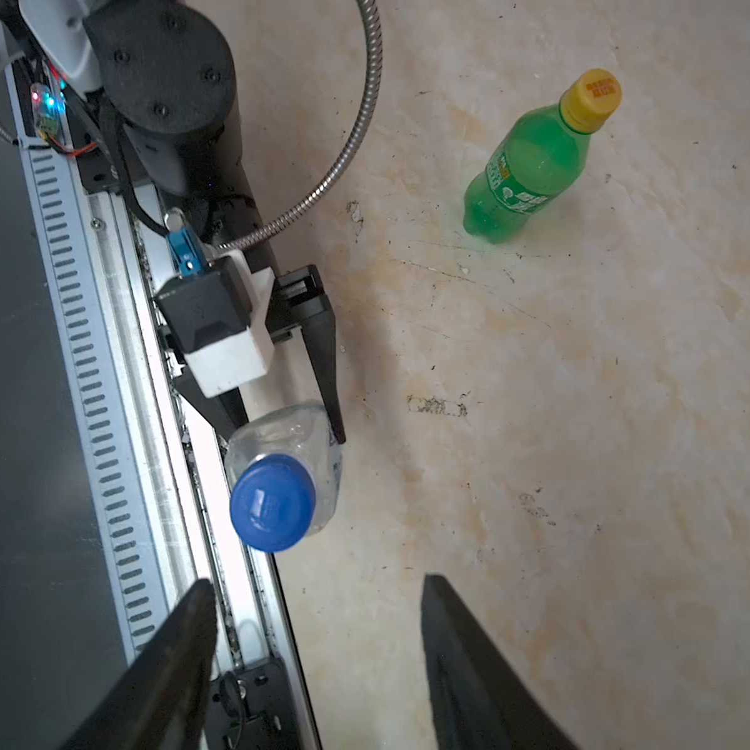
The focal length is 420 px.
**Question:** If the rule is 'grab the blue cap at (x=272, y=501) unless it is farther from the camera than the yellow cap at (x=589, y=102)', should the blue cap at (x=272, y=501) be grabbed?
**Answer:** Yes.

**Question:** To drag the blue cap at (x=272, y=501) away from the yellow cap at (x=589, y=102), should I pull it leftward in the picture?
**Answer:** Yes.

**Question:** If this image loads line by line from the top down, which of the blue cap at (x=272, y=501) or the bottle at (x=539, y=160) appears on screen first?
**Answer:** The bottle.

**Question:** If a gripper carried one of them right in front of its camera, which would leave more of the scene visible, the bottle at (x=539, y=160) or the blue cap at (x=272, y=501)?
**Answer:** The blue cap.

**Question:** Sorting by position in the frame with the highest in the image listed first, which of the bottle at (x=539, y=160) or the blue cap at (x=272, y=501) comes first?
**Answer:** The bottle.

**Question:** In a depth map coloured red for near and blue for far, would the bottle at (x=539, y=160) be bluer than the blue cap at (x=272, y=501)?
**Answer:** Yes.

